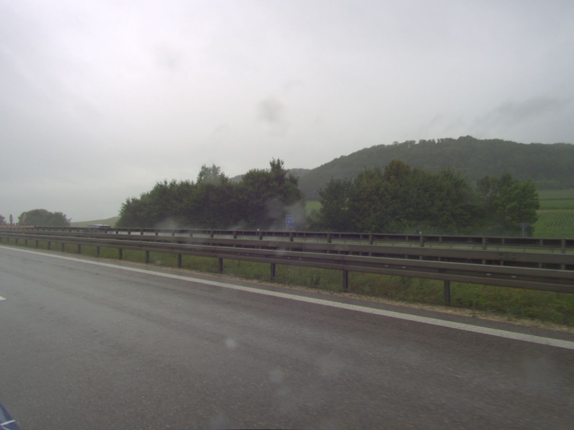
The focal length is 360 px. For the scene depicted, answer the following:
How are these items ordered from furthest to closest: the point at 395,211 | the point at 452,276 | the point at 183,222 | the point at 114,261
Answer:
the point at 183,222
the point at 395,211
the point at 114,261
the point at 452,276

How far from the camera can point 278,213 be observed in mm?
55756

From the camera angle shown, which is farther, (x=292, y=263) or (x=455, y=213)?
(x=455, y=213)

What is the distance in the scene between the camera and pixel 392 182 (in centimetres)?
5466

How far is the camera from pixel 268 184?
2290 inches

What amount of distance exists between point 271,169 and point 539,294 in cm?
5985

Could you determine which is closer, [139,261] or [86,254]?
[139,261]

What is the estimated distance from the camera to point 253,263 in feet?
34.3

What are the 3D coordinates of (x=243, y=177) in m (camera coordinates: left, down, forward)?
(7.61, -6.29, 60.91)

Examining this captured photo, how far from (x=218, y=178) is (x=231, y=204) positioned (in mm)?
11753

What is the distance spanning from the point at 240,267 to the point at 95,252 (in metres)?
9.27

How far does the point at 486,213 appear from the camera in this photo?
5344 cm

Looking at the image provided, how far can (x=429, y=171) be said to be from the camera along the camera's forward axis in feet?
188

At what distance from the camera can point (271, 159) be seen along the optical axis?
65567 millimetres

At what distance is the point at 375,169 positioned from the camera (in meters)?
57.1

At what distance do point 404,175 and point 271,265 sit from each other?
1949 inches

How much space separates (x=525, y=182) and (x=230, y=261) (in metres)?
53.3

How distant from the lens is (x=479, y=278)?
5.89 meters

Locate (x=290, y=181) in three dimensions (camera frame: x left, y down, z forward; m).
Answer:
(-0.38, -5.42, 59.10)

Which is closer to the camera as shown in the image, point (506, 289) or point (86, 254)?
point (506, 289)

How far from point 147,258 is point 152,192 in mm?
64166

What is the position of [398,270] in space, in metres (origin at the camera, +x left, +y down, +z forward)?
(-2.02, 0.99, 6.70)

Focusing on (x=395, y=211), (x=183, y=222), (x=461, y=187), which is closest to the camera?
(x=395, y=211)
